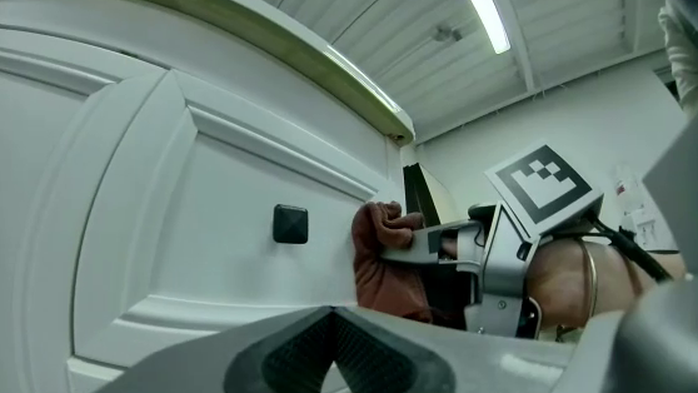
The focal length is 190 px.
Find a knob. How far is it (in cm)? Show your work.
Position in the image: (289, 223)
Endpoints: (290, 205), (290, 243)
Size in pixels = 243 - 205 = 38 px
True size ≈ 3.0 cm
Depth = focal length · true size / size in pixels = 190 · 3.0 / 38 = 15.0 cm
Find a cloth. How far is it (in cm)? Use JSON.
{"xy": [383, 267], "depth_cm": 18.9}
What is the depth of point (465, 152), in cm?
217.5
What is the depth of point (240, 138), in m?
0.147
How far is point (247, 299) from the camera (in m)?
0.130
